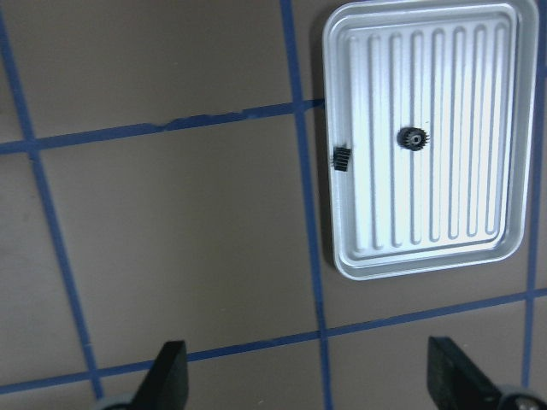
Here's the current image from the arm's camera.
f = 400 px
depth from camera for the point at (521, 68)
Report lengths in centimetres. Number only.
37.7
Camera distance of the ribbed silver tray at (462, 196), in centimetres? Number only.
40.4
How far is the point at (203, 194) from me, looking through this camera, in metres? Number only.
0.379
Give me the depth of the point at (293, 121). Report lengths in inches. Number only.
14.6
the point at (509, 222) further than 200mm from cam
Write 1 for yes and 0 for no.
1
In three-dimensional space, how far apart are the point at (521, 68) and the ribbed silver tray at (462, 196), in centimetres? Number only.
13.2
